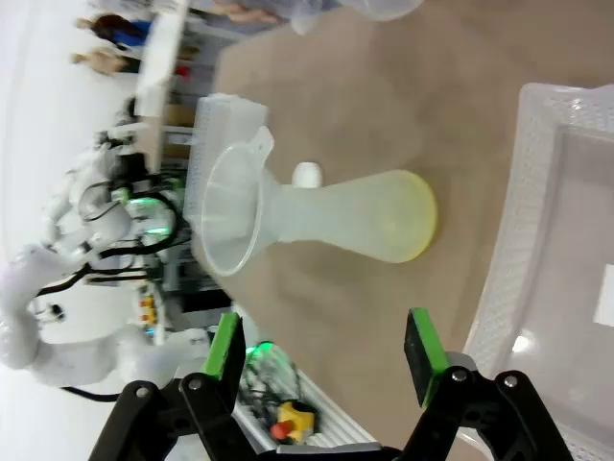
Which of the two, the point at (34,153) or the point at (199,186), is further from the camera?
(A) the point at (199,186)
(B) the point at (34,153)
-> B
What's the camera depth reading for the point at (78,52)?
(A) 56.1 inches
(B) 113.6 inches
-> B
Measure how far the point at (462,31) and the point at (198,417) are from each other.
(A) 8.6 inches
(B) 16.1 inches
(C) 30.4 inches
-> B
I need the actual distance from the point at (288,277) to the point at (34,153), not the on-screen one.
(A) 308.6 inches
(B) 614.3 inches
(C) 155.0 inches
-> C
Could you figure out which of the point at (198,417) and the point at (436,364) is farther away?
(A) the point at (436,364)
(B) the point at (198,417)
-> A
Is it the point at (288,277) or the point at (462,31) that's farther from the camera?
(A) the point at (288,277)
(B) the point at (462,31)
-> A
